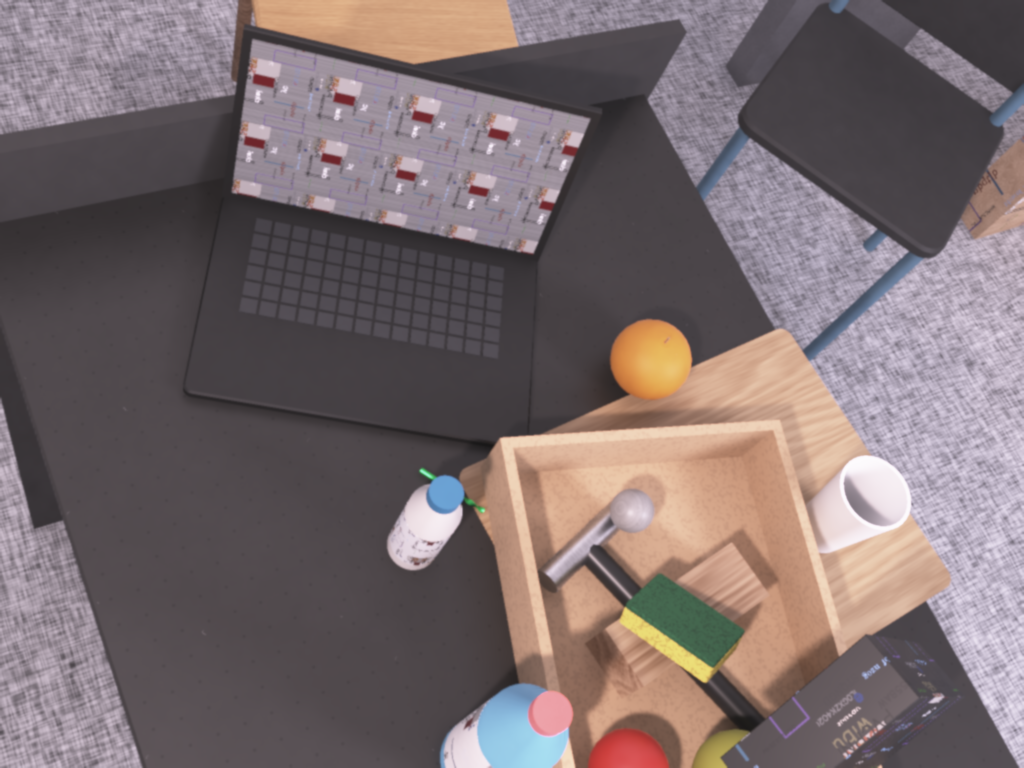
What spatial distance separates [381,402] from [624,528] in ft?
0.87

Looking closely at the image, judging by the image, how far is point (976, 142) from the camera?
2212 millimetres

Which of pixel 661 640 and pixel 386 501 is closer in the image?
pixel 661 640

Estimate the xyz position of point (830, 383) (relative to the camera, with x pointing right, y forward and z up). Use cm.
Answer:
(67.1, 245.1, 0.1)

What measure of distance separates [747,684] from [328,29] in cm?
127.4

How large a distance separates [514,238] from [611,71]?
264 mm

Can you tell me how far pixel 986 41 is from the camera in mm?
2150

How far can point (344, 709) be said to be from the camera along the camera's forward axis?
1.02 m

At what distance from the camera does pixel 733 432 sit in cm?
116.3

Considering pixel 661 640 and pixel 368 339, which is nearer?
pixel 661 640

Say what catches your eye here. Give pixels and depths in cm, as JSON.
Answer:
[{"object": "ball", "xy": [632, 510], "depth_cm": 110.1}, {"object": "bottle", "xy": [426, 523], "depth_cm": 99.4}]

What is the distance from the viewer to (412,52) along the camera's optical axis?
1.92 metres

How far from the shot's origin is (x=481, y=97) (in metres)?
1.10

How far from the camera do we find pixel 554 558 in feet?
3.63

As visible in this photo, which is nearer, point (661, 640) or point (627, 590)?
point (661, 640)

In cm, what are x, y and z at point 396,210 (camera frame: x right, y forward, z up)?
(-12.0, 120.7, 18.0)

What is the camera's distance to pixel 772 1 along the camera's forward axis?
256.9 centimetres

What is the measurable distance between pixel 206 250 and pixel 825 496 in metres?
0.67
